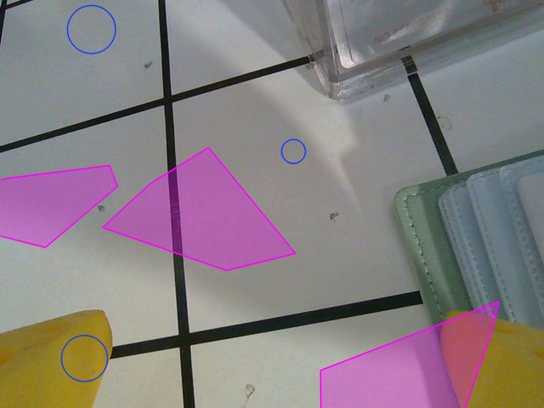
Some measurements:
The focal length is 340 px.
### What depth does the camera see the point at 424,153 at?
approx. 0.116 m

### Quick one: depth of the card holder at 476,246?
approx. 0.095 m

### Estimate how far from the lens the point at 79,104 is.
approx. 0.160 m

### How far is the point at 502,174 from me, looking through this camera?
approx. 0.099 m

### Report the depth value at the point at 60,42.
approx. 0.177 m

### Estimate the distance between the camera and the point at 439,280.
approx. 0.102 m

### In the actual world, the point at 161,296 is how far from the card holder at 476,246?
approx. 0.103 m

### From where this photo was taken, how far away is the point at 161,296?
approx. 0.120 m

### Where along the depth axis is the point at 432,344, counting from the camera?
approx. 0.097 m

